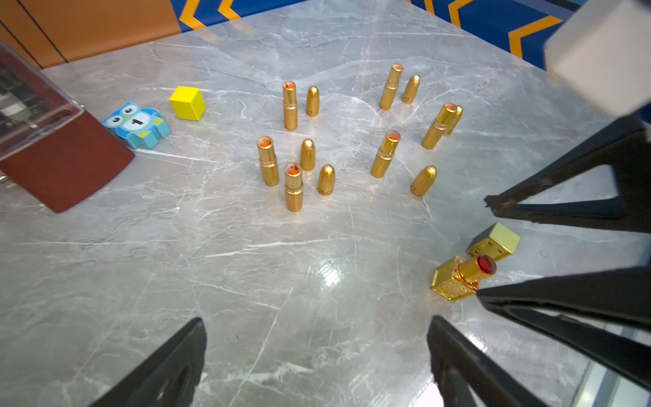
How far left or right should I steer the arm to line up with the lipstick at (x=454, y=281)? -> 11.6cm to the right
